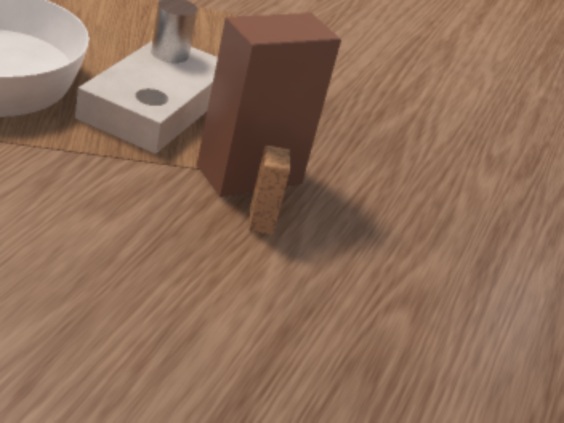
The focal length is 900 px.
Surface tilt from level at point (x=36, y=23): 73°
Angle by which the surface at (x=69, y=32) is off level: 76°
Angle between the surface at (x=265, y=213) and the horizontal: 90°
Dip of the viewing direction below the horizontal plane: 36°
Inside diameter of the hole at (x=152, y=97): 2.5 cm
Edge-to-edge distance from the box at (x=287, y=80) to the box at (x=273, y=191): 1.6 cm
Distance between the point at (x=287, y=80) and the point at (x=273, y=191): 7.4 cm
